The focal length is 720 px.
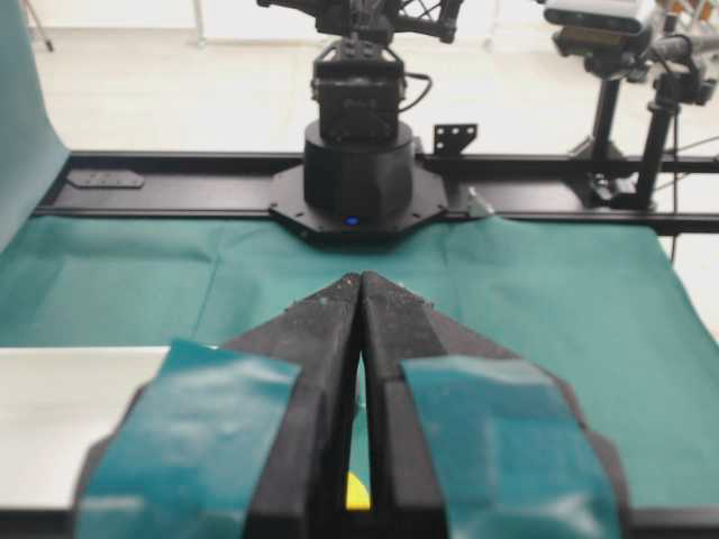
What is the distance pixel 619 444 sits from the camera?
1.751 feet

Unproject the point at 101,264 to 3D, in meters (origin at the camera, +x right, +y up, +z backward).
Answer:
(-0.257, 0.000, -0.746)

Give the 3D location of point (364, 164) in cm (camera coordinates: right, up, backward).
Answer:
(1.8, 10.7, -76.5)

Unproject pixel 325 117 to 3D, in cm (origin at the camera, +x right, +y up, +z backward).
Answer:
(-2.5, 15.9, -77.5)

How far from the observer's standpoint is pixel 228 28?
403.2 cm

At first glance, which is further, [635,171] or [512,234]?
[635,171]

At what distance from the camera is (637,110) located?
10.037 ft

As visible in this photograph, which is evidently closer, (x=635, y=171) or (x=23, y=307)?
(x=23, y=307)

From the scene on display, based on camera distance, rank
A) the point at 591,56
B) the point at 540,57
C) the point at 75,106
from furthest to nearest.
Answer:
the point at 540,57 > the point at 75,106 > the point at 591,56

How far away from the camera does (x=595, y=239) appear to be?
78.9 cm

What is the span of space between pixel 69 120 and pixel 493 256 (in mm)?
2731

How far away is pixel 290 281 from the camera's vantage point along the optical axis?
2.340 feet

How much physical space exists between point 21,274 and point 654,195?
29.40 inches

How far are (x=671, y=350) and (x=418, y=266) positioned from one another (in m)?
0.250

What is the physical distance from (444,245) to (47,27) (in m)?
4.215

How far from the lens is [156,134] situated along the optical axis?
2.936m

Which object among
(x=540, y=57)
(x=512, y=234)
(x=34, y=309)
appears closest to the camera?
(x=34, y=309)

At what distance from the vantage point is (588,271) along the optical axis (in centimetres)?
73.6

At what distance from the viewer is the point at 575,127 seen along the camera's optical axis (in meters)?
3.071

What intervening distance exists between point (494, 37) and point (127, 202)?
141.34 inches

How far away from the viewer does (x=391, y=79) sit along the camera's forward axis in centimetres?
76.3

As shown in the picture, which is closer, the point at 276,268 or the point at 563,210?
the point at 276,268

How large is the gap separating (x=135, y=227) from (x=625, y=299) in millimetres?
526
